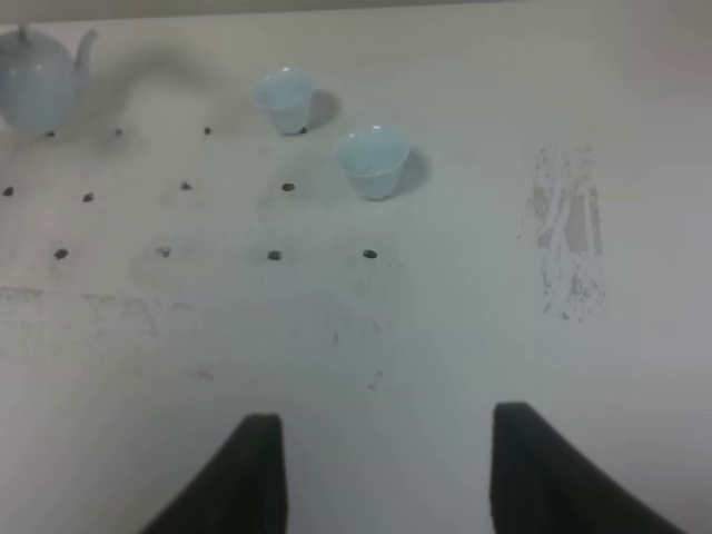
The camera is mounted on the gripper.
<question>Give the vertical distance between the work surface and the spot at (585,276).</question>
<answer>0.00 metres</answer>
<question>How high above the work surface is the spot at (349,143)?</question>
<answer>0.04 metres</answer>
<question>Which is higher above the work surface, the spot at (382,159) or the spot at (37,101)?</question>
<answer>The spot at (37,101)</answer>
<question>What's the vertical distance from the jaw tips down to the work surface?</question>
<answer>0.26 metres</answer>
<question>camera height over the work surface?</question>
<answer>0.37 metres</answer>
